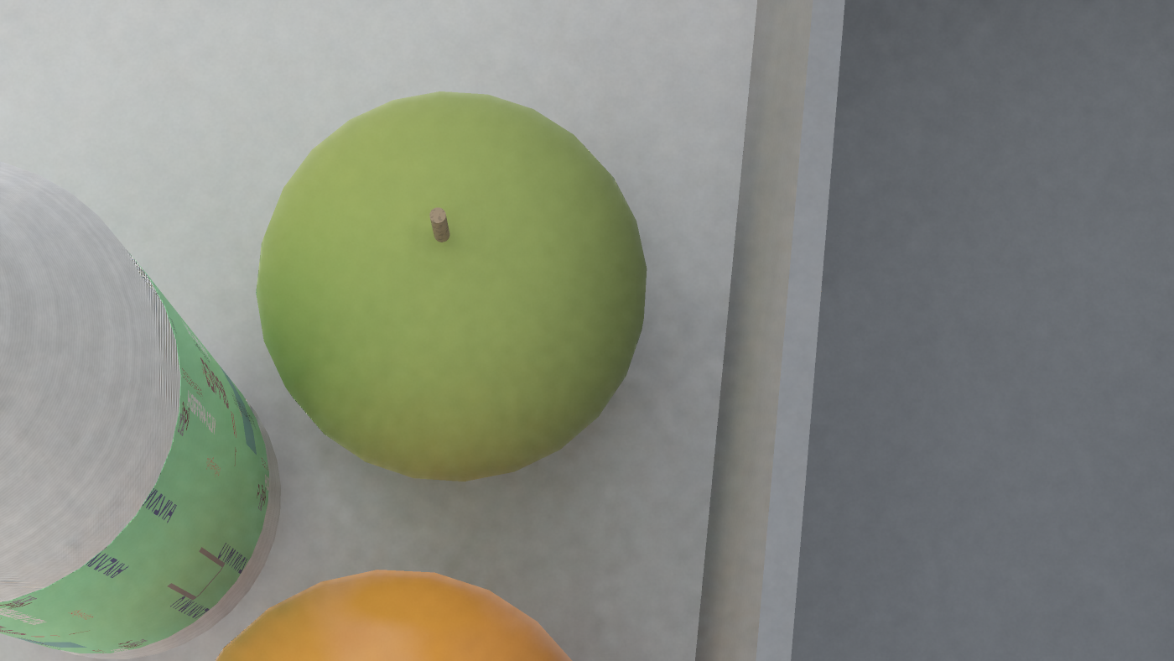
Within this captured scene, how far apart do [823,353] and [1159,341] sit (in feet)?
0.21

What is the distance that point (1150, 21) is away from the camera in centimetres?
37.1

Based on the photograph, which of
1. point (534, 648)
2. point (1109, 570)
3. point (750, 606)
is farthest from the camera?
point (1109, 570)

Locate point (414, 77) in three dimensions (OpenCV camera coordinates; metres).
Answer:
(-0.034, -0.050, 0.369)

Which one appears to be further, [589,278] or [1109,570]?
[1109,570]

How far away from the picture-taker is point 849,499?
1.137 feet

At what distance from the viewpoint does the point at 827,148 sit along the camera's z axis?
240 millimetres

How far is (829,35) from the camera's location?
243 millimetres

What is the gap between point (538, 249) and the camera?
0.30 m

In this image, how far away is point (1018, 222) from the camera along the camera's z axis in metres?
0.36

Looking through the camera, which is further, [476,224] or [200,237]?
[200,237]

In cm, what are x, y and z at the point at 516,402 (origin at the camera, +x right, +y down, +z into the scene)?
(-1.1, 1.2, 30.2)

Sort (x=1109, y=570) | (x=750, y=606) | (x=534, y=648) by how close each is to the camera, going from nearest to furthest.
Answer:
(x=750, y=606), (x=534, y=648), (x=1109, y=570)

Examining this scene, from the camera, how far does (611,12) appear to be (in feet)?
1.22

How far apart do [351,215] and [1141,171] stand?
0.522 feet

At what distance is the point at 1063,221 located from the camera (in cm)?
36.0

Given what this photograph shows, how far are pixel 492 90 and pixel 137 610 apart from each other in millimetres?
129

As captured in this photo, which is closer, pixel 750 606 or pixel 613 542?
pixel 750 606

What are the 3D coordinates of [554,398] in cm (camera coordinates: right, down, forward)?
(-0.5, 1.1, 30.6)

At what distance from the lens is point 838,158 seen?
0.36m

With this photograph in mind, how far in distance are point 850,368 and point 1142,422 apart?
0.182 ft

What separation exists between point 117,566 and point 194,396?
0.086 ft

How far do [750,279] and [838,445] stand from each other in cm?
5.6
